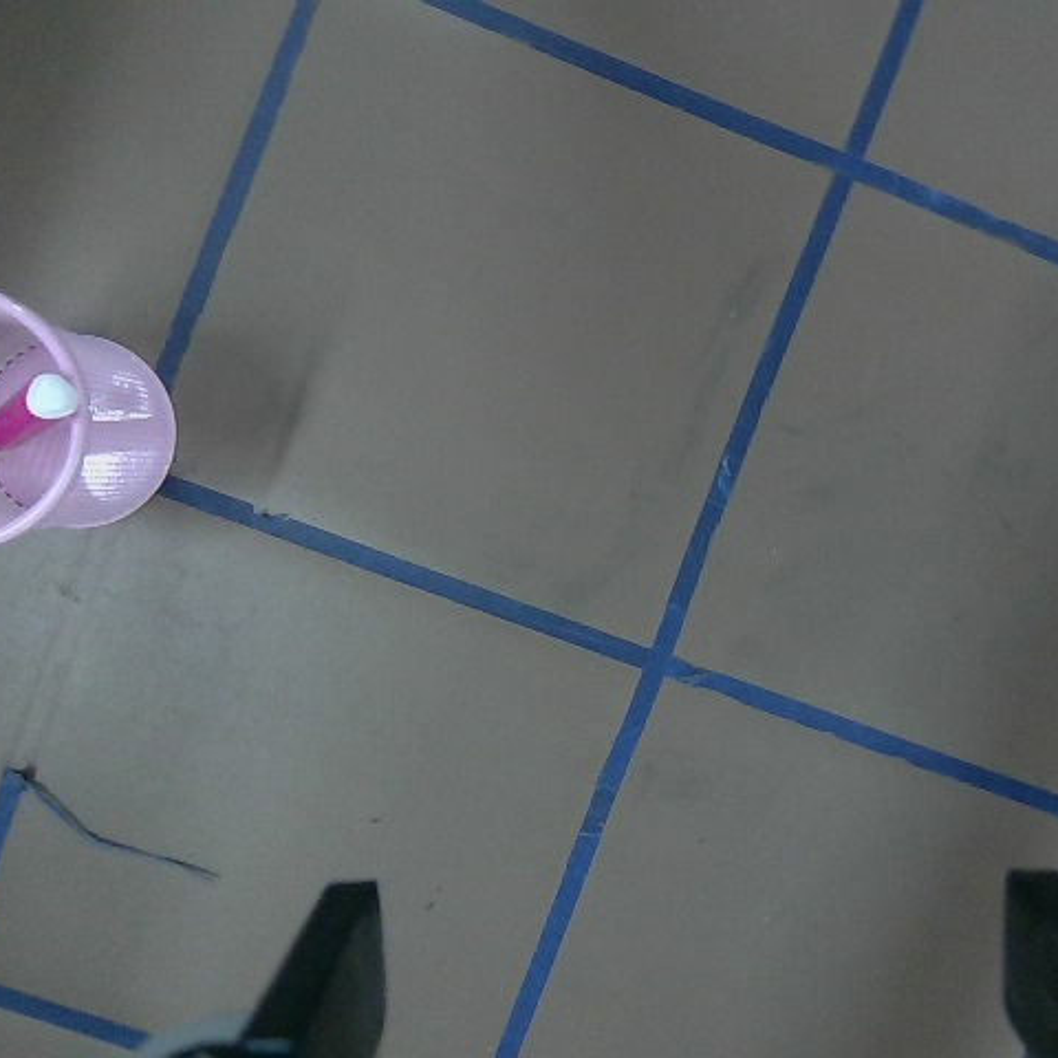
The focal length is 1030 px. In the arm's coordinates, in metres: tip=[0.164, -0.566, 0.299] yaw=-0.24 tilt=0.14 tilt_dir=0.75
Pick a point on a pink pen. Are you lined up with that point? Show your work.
Pink pen: at (45, 402)
Where the gripper would land: (589, 662)
Offset right in the picture ≈ -0.179 m
Offset up in the picture ≈ 0.104 m
Picture right, in the arm's axes = (cos(yaw), sin(yaw)) = (cos(-0.24), sin(-0.24)) = (0.971, -0.238)
Picture up, in the arm's axes = (-sin(yaw), cos(yaw)) = (0.238, 0.971)
Move = offset right × picture right + offset up × picture up = -0.179 × (0.971, -0.238) + 0.104 × (0.238, 0.971) = (-0.149, 0.144) m
New position = tip + move = (0.164, -0.566) + (-0.149, 0.144) = (0.015, -0.422) m
Distance to move = √((-0.149)² + 0.144²) = 0.207 m
Lined up (within 0.02 m)? 0.207 ≥ 0.02, so no
